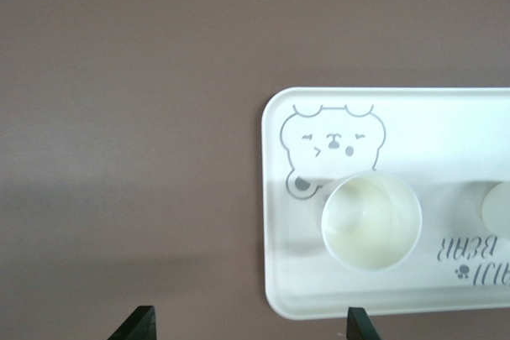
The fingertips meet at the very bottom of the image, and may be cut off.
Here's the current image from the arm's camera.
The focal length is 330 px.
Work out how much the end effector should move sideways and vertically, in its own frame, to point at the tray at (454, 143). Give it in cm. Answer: right by 19.2 cm, then up by 10.6 cm
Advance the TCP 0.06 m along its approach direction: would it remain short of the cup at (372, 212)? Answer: yes
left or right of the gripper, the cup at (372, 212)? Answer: right
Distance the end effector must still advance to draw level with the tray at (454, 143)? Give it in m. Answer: 0.168 m
